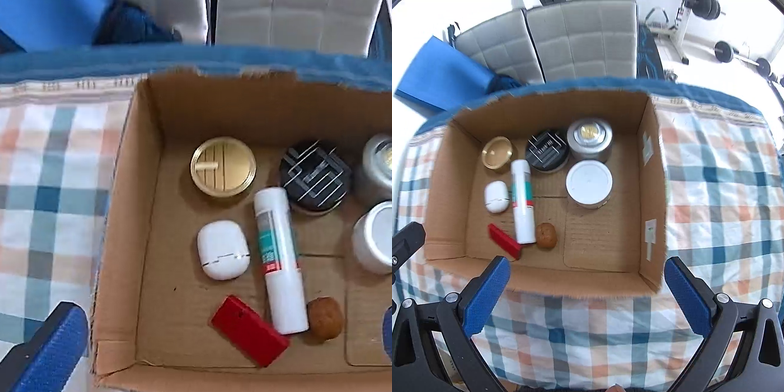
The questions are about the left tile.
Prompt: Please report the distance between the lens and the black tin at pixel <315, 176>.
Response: About 13.8 in.

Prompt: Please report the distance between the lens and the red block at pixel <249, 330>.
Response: About 12.0 in.

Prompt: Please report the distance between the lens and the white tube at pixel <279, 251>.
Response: About 12.6 in.

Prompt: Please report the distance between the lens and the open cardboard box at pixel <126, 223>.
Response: About 11.0 in.

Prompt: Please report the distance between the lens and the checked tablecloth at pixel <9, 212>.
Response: About 13.8 in.

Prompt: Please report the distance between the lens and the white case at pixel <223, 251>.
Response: About 12.7 in.

